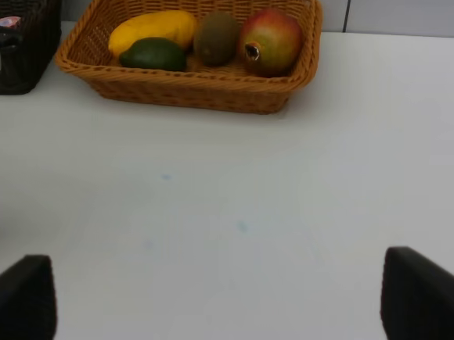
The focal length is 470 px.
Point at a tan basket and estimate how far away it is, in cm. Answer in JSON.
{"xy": [221, 87], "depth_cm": 50.6}
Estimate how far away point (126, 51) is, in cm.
58.7
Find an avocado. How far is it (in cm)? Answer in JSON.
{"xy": [149, 52], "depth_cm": 56.6}
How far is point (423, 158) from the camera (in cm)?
49.1
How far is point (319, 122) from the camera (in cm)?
54.0
